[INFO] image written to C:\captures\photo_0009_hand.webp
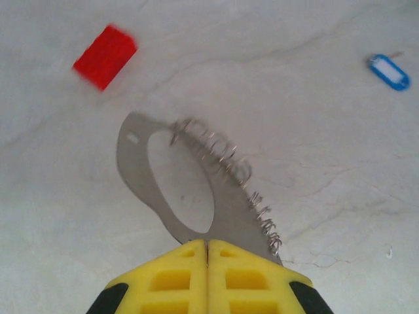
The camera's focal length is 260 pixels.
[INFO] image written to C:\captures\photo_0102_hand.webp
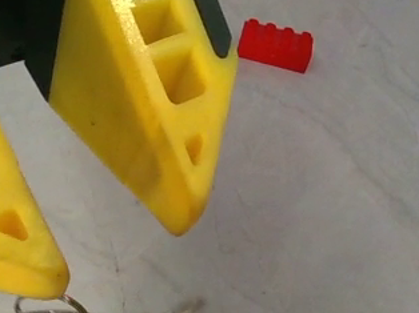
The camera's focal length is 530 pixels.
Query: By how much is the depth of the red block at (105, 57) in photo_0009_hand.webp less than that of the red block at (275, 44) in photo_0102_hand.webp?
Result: 197 millimeters
